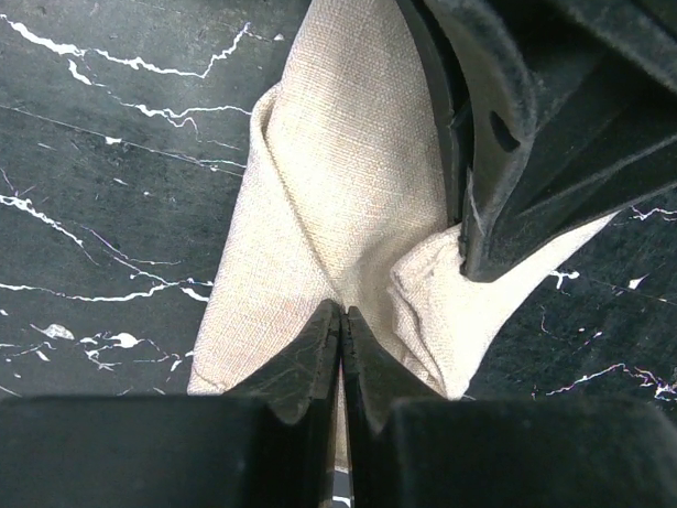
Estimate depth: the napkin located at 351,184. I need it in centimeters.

roughly 14.6 centimeters

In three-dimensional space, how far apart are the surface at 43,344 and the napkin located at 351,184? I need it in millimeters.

roughly 119 millimeters

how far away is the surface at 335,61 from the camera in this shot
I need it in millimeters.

roughly 136 millimeters

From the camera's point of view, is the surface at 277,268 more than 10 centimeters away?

yes

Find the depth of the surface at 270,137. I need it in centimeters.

roughly 14.1 centimeters

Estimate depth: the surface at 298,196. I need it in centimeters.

roughly 14.5 centimeters

